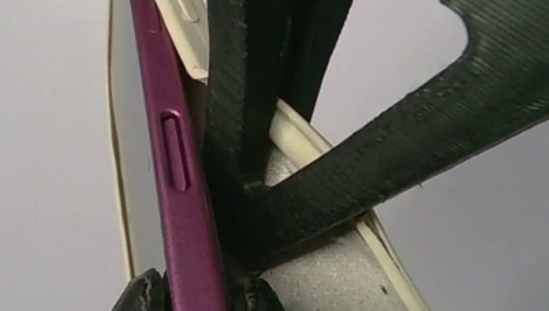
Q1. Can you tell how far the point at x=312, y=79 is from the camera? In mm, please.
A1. That's 111 millimetres.

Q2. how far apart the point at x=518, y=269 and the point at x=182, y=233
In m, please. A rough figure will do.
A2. It comes to 0.42 metres.

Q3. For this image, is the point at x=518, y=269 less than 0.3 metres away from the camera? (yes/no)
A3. no

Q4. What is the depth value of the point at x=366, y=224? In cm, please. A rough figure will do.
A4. About 10 centimetres.

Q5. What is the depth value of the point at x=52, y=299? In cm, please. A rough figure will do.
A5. 51 centimetres from the camera.

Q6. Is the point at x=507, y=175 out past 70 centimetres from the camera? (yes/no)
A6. no

